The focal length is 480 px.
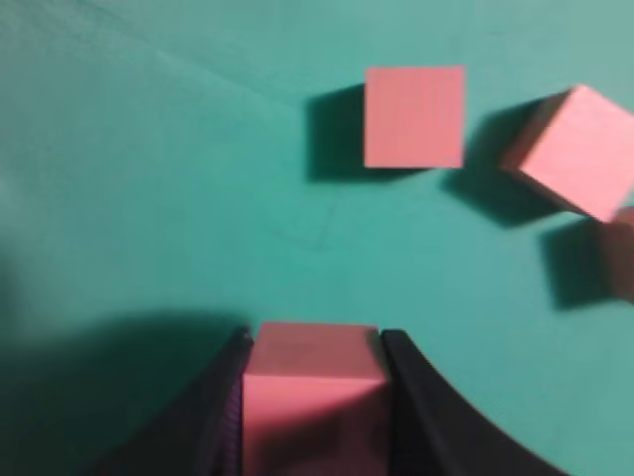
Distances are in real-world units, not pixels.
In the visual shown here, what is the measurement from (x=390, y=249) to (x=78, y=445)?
169 millimetres

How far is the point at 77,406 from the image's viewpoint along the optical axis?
0.222m

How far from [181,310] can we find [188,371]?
2.7 cm

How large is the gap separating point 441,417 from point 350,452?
2.7cm

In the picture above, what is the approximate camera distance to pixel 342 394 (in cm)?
9.6

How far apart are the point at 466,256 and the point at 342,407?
0.109 metres

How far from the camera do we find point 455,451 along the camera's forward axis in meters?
0.070

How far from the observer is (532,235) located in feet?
0.609

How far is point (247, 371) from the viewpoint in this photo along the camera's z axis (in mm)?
97

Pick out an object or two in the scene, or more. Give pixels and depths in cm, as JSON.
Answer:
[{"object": "held cube", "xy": [312, 387], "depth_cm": 9.6}]

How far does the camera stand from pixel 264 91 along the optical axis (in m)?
0.194

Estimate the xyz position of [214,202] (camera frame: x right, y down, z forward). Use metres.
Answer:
(-0.044, -0.007, 0.202)

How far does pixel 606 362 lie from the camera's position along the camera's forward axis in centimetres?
19.2

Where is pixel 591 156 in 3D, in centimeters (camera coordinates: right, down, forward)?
(8.4, -2.0, 15.1)

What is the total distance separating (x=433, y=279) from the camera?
0.192 m
